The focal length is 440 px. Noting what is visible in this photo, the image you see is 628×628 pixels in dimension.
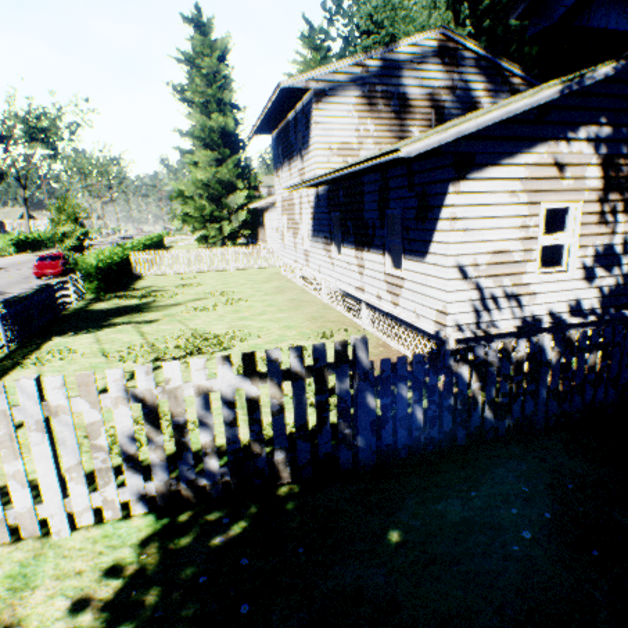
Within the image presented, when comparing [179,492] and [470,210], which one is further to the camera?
[470,210]

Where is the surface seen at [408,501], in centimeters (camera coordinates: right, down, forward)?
(121, 237, 541)

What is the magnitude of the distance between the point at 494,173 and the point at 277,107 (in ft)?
45.3

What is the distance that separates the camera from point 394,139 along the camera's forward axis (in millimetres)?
17886

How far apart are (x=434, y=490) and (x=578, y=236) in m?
6.65

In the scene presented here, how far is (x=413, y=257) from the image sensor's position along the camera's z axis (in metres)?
9.89

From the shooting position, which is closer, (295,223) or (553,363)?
(553,363)

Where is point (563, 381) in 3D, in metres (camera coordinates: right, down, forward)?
(4.01, 1.09, 6.71)

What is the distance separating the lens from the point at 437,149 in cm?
796

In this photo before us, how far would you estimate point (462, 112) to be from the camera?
1831 cm

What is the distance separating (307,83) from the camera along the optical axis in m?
16.8

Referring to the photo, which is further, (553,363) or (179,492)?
(553,363)

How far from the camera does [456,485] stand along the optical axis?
5.63m

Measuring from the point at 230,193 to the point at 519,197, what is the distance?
1578 inches

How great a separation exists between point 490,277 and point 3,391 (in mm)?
7951

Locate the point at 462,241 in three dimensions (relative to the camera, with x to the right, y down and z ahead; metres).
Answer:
(2.91, -1.39, 8.43)

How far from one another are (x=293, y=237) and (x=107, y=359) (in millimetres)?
12963

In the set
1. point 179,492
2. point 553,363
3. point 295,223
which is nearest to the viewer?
point 179,492

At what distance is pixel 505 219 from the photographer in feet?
28.1

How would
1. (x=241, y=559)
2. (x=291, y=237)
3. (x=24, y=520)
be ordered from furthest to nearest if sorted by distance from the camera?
(x=291, y=237) > (x=24, y=520) > (x=241, y=559)

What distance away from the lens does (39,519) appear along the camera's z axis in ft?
17.3

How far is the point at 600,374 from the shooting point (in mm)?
6870

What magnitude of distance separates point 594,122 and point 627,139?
97 cm
